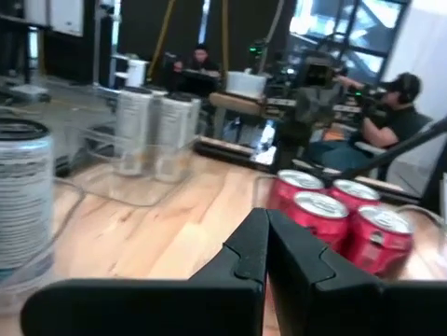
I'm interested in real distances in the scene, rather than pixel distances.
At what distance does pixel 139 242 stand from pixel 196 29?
347.6cm

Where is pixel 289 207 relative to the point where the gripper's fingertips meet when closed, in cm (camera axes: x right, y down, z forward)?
(5.0, 2.0, 19.1)

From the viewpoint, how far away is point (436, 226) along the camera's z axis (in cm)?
53.2

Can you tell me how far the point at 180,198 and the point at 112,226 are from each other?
116 mm

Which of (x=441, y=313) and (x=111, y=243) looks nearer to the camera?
(x=441, y=313)

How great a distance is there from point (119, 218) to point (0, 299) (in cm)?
15.9

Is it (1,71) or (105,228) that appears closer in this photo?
(105,228)

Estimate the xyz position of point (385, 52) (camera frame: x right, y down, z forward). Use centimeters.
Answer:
(175.9, -125.3, 318.9)

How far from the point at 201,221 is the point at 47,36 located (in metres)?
4.407

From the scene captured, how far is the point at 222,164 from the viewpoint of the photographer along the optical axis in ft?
2.019

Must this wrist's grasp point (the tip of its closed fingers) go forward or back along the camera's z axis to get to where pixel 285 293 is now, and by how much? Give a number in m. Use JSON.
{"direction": "back", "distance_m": 0.032}

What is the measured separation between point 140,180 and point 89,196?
0.281 feet

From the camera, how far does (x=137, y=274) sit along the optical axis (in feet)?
1.001

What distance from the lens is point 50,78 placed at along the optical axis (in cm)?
402.2

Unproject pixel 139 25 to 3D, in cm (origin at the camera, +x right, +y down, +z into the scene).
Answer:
(-98.1, -165.6, 356.5)

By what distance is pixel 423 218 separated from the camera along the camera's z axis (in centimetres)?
55.1

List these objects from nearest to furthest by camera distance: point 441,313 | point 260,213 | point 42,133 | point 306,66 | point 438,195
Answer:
point 441,313 → point 260,213 → point 42,133 → point 306,66 → point 438,195

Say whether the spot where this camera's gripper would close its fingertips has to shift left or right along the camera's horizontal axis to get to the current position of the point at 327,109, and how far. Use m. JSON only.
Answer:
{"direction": "right", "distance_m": 0.171}

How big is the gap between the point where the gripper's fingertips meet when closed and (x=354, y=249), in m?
0.211

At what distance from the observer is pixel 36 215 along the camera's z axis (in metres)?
0.248

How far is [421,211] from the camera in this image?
1.879ft

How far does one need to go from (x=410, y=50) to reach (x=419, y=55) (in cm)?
10.7

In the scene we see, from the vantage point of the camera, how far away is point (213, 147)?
0.694 m

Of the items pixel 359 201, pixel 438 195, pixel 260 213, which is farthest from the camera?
pixel 438 195

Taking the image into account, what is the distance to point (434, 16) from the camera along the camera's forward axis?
3.002m

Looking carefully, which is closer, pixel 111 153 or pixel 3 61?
pixel 111 153

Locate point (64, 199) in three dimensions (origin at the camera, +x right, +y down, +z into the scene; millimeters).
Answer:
(-207, 41, 402)
